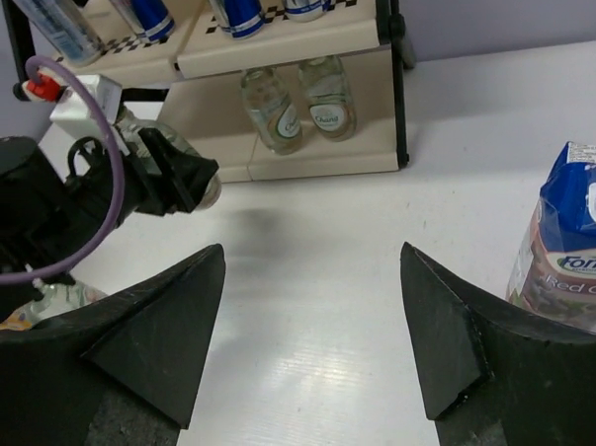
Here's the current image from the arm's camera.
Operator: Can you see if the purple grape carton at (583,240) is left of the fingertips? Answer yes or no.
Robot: no
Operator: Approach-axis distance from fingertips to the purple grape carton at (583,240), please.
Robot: 5.4 cm
